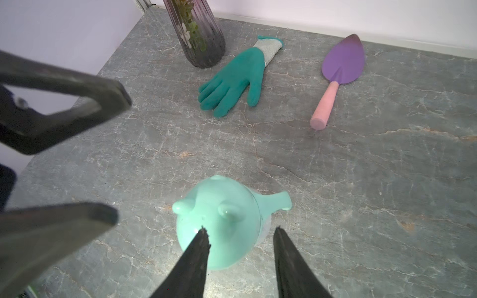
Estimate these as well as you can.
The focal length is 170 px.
| the teal glove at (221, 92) left-right offset relative to the gripper | Left: 0.043 metres |
| wrist-cam TCP alignment to the pink handle | Right: 0.130 metres, then up: 0.005 metres |
| the teal glove axial distance ahead of gripper | 0.306 metres |
| Wrist camera up/down from the tool axis toward the teal glove | Up |
| the pink handle forward distance from tips along the gripper's pointing direction | 0.203 metres |
